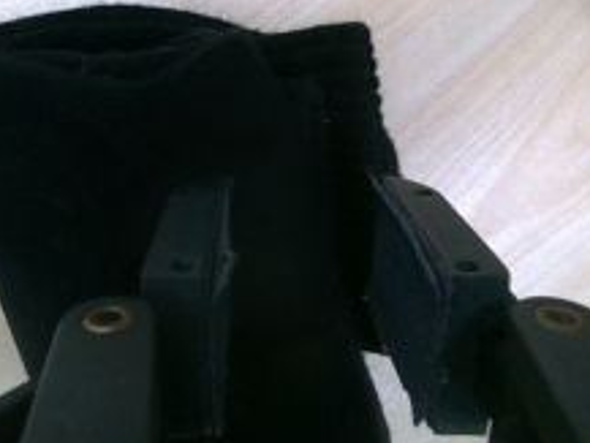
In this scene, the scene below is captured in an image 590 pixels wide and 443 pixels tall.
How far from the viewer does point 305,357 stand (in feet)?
0.315

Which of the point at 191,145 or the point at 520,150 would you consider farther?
the point at 520,150

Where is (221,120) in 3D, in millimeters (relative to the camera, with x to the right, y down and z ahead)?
(-12, -16, 92)

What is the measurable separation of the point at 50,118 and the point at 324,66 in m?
0.046

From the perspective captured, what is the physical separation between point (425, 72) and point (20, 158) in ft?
0.316

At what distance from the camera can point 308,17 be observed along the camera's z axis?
0.433ft

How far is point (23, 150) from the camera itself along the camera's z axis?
90mm

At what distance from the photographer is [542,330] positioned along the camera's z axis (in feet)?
0.232

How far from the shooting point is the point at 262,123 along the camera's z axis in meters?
0.094

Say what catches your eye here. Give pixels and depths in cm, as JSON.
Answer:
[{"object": "black knitted sock", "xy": [74, 161], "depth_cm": 9.1}]

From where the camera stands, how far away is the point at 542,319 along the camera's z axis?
0.073 m

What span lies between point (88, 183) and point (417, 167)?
0.085 m

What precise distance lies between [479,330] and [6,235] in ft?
0.238

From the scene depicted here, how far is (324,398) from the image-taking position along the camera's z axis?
0.319 feet

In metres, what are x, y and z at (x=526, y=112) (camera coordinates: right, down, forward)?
(0.059, -0.028, 0.155)

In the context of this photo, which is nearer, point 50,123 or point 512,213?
point 50,123

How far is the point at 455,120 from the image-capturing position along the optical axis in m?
0.149

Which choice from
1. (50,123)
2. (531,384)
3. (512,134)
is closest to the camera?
(531,384)
